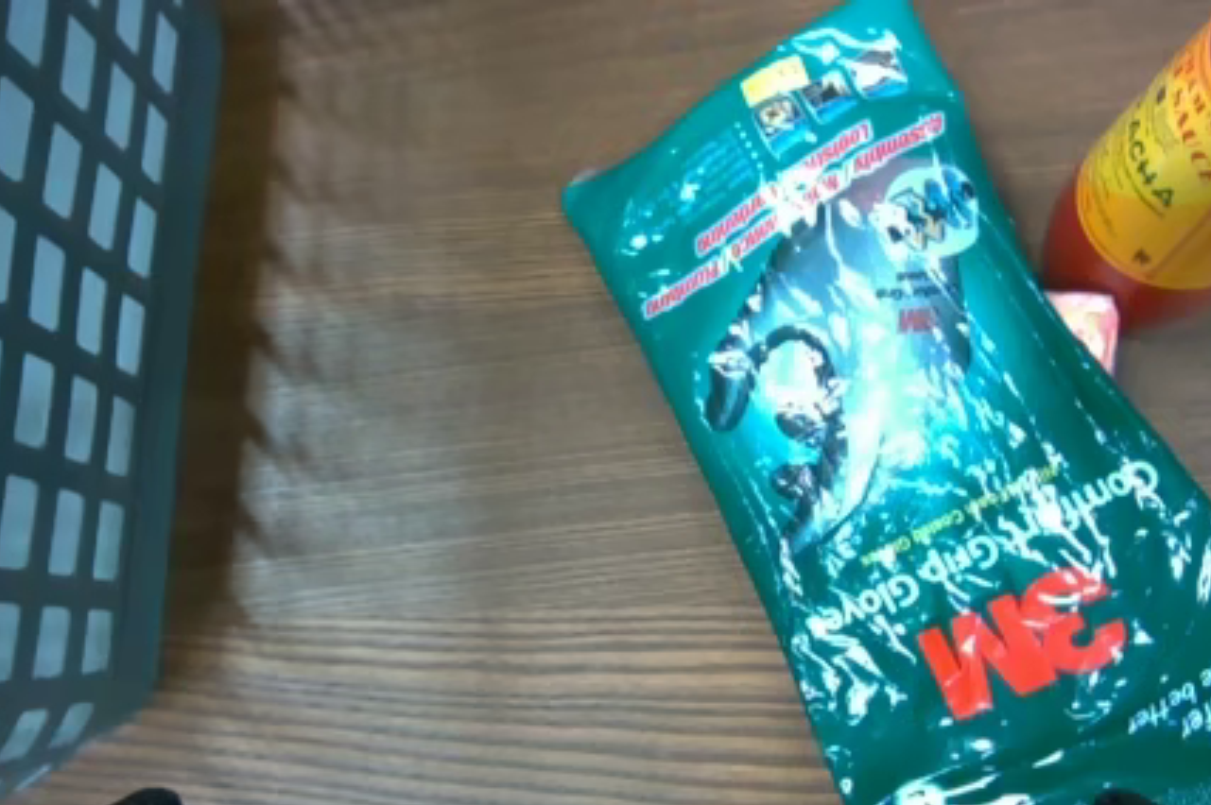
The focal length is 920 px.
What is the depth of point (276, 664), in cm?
34.9
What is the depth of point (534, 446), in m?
0.348
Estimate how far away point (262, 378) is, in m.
0.368
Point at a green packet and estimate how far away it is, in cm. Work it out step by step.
Pixel: (1047, 653)
Edges: (774, 628), (1128, 402)
Apparent span = √((1128 − 774)² + (628 − 402)²) = 420 px
Actual span ≈ 12.8 cm
Distance from the camera = focal length × actual span / apparent span = 920 × 12.8 / 420 = 28.0 cm
